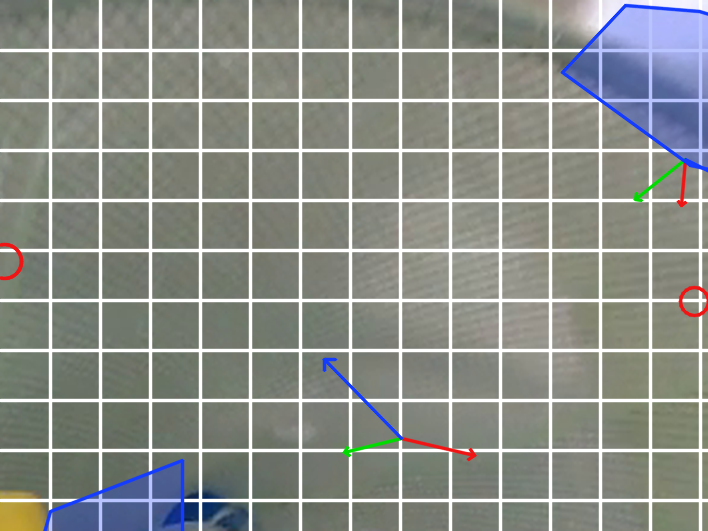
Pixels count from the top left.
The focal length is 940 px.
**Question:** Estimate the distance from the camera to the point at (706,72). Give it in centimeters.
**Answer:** 30.9 cm

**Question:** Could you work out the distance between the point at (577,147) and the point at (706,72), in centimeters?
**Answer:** 12.9 cm

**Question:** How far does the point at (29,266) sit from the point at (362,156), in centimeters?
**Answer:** 7.6 cm

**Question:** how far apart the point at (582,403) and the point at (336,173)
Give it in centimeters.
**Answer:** 8.7 cm

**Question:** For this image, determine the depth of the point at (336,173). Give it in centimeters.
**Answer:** 22.1 cm

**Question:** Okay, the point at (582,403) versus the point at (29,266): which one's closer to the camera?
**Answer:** the point at (29,266)

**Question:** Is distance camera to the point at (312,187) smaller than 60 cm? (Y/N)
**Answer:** Y

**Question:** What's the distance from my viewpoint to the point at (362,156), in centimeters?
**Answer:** 21.8 cm

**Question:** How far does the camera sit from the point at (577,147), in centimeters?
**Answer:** 20.7 cm

